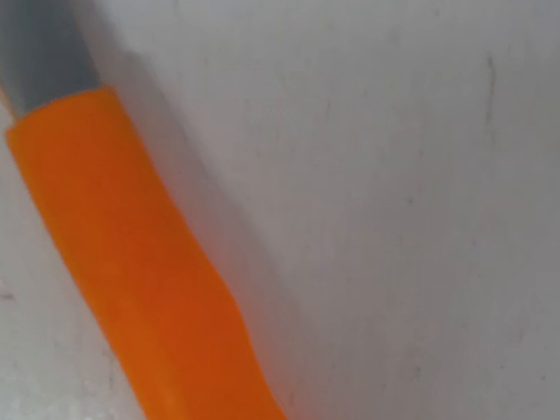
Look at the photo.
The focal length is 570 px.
From where the picture was taken, the tray-side sickle at (200, 364) is about 7.9 cm away.
The camera is separated from the spot at (397, 284) by 8.8 cm.
The 3D distance between the tray-side sickle at (200, 364) and the spot at (397, 284) comes to 3.2 cm.
Looking through the camera, the spot at (291, 141) is about 8.4 cm away.
Looking through the camera, the spot at (501, 273) is about 8.9 cm away.
Taking depth into account, the spot at (501, 273) and the spot at (19, 263) are 7.3 cm apart.
The distance between the camera and the spot at (19, 263) comes out to 8.2 cm.
